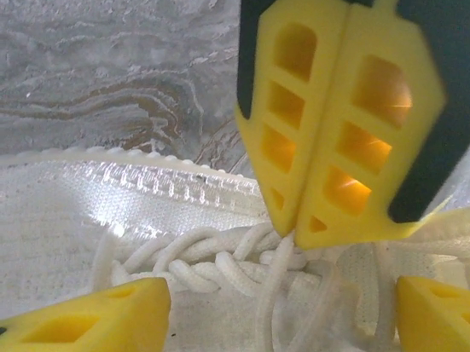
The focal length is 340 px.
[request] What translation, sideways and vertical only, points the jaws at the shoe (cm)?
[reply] left 6.8 centimetres / up 0.3 centimetres
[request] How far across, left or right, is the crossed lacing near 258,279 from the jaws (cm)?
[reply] left 0.7 centimetres
